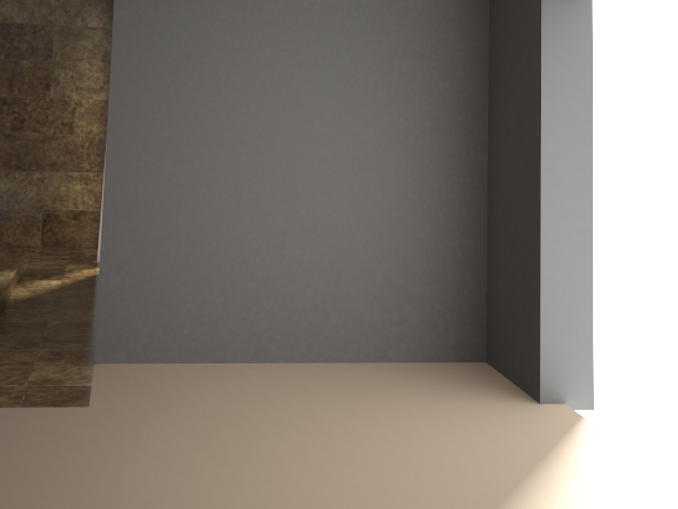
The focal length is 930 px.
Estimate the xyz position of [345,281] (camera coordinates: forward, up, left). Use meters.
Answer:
(5.84, -0.15, -0.04)

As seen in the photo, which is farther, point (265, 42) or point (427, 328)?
point (427, 328)

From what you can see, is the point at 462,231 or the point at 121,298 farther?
the point at 462,231

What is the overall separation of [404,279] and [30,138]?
466 cm

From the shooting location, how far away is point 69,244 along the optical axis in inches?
361

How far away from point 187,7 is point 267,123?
2.79ft

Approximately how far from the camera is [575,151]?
5.23m

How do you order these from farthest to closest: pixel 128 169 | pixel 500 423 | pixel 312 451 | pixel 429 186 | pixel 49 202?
pixel 49 202 → pixel 429 186 → pixel 128 169 → pixel 500 423 → pixel 312 451

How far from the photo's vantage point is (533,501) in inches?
165

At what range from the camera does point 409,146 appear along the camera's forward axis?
5.79 metres

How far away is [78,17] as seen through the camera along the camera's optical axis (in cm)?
880

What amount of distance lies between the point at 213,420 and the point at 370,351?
1.37m

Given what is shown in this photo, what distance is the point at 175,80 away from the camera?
5.41 meters

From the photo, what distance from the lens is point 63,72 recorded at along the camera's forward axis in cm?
887

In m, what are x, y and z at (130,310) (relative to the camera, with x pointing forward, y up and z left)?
(5.58, -0.31, 1.20)

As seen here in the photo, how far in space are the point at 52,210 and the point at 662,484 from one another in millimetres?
6320

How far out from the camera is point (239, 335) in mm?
5754

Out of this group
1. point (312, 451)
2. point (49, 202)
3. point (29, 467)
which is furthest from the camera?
point (49, 202)

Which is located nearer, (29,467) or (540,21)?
(29,467)

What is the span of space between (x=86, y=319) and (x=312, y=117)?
218 centimetres

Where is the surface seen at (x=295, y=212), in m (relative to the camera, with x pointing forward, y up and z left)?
(5.70, 0.24, 0.25)

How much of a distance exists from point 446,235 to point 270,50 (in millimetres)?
1560

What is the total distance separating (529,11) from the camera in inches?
205
